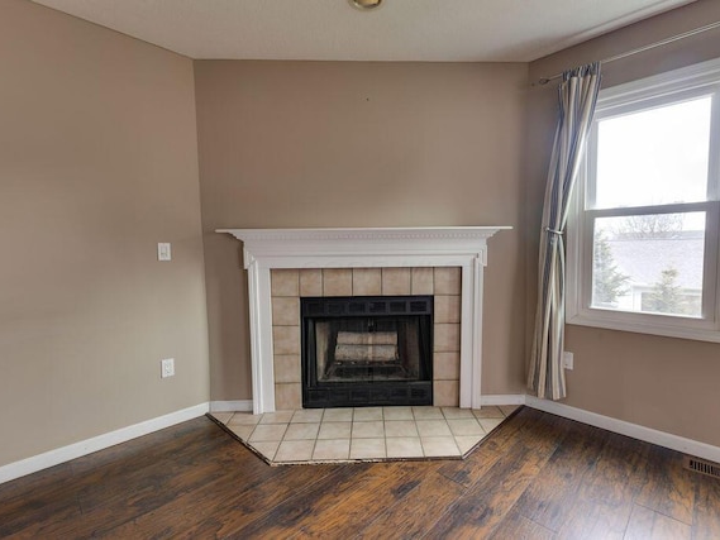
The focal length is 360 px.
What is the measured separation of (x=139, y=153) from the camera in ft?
7.50

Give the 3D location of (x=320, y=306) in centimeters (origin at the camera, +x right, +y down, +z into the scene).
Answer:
(-27, 26, 257)

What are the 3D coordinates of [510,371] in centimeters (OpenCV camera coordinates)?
(112, 75, 257)

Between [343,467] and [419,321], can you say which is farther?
[419,321]

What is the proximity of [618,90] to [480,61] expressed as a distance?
87 cm

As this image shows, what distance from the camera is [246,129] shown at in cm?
249

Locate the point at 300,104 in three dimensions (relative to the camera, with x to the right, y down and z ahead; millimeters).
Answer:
(-402, -1142, 2474)

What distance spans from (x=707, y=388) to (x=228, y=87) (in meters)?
3.42

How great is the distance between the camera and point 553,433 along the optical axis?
2187 millimetres

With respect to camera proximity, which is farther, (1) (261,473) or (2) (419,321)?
(2) (419,321)

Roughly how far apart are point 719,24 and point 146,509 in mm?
3635

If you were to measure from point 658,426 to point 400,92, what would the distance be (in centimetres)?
265

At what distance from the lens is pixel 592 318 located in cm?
223

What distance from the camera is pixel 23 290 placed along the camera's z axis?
1.95m

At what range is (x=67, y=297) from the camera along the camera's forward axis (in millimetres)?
2079

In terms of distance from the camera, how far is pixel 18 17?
1889mm

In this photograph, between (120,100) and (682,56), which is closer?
(682,56)

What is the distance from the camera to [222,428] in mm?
2398

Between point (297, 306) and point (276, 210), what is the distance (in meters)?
0.69

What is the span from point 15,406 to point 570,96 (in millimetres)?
3586

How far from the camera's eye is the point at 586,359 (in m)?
2.27
